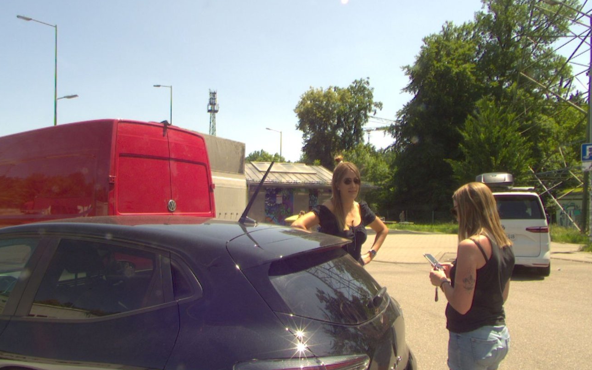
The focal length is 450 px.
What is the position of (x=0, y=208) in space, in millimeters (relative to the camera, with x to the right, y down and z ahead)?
(-4059, 295, 5754)

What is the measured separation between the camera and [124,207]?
15.8 feet

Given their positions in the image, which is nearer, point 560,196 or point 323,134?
point 560,196

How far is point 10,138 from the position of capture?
587cm

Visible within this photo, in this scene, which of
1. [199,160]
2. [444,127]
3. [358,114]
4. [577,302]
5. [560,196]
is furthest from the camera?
[358,114]

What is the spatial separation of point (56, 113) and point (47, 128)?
23.8 m

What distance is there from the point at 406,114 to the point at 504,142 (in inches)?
874

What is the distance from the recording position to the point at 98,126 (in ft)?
16.2

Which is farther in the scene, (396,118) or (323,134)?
(323,134)

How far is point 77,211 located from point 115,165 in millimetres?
701

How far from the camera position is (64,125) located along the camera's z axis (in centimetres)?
524

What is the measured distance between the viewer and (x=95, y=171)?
4.84 metres

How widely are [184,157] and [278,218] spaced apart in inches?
947

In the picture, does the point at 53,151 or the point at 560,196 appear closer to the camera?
the point at 53,151

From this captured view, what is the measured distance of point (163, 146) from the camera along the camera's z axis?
17.6ft

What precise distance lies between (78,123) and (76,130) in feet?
0.29

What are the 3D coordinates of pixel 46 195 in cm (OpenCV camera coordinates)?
(-307, 12, 522)

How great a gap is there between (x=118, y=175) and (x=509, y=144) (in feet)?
111

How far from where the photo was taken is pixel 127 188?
191 inches

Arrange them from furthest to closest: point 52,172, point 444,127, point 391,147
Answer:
1. point 391,147
2. point 444,127
3. point 52,172

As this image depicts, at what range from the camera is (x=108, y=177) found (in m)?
4.68

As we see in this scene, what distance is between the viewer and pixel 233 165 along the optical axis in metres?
9.21

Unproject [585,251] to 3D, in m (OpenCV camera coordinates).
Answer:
(9.93, 2.23, 16.68)
